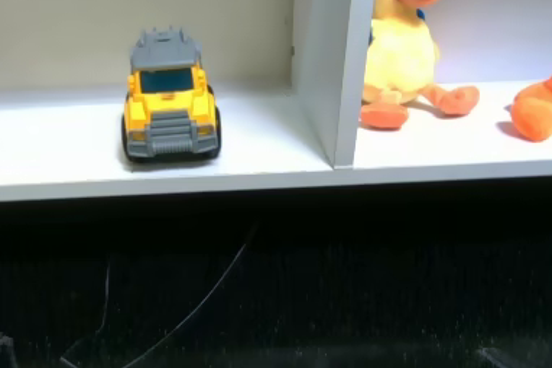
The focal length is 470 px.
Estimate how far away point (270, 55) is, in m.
0.44
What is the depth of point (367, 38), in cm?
24.4
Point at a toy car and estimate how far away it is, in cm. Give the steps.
Pixel: (172, 124)
Edges: (128, 97), (213, 92)
Size in pixels = sqrt((213 - 128)^2 + (97 - 92)^2) = 85 px
True size: about 5.2 cm
Distance from the camera = focal length * true size / size in pixels = 470 * 5.2 / 85 = 28.8 cm
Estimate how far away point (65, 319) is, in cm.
32.5
